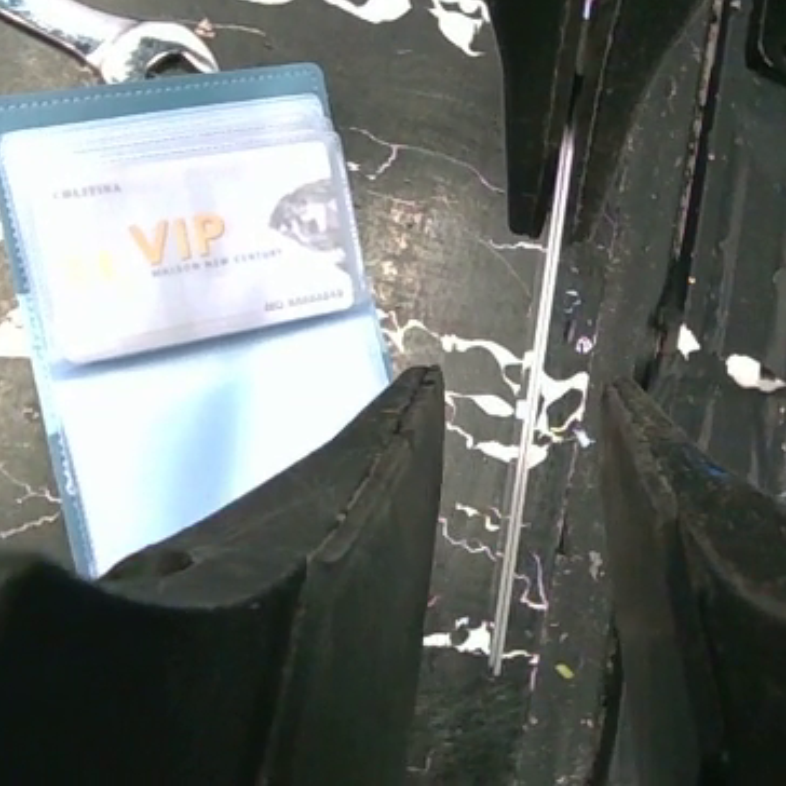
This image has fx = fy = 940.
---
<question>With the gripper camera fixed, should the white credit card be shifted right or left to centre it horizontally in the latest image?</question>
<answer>right</answer>
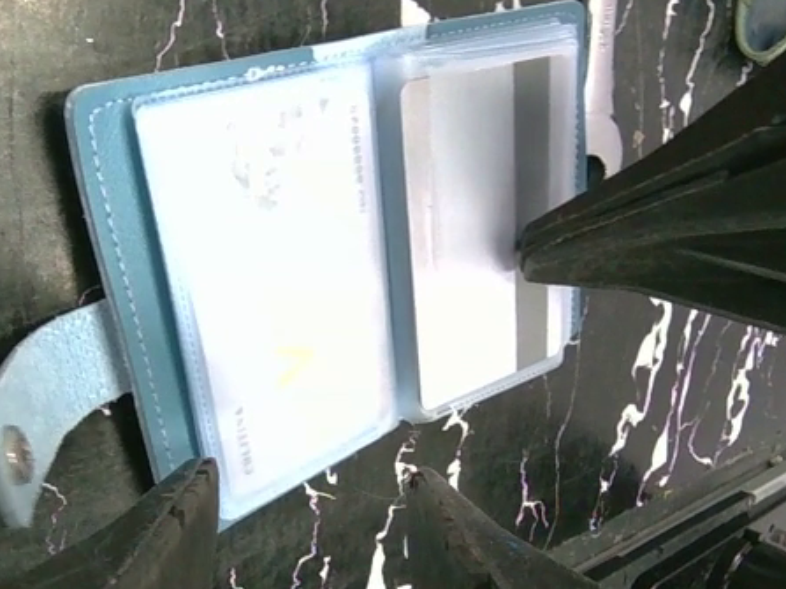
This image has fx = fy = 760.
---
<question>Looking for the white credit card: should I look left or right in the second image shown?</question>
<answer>left</answer>
